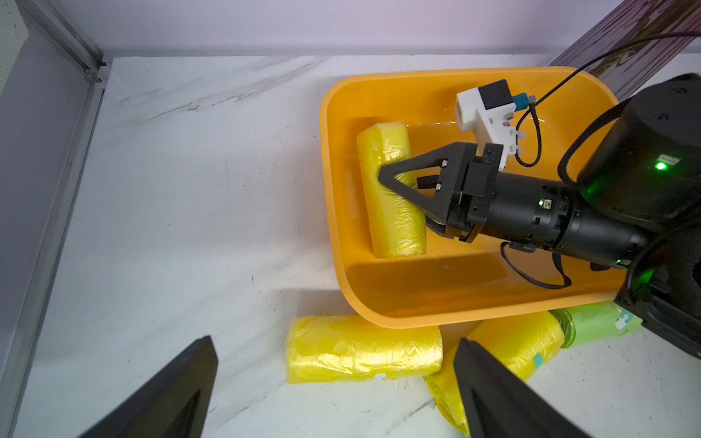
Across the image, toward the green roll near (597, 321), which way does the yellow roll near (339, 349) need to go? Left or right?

Right

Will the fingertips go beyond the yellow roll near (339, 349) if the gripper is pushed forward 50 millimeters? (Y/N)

N

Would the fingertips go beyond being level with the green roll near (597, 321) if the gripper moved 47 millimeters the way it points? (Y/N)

N

